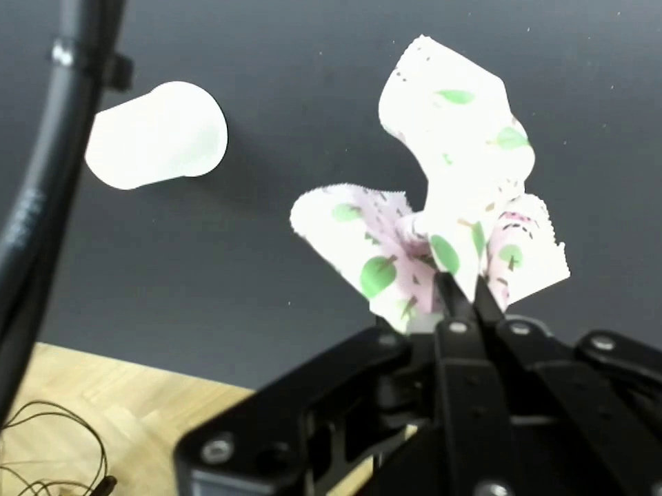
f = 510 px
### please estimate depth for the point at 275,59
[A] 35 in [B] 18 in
[B]

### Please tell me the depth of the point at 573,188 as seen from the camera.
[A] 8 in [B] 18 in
[B]

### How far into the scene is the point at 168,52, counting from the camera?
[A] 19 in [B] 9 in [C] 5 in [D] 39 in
[A]

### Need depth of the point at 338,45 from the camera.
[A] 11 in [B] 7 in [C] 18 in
[C]

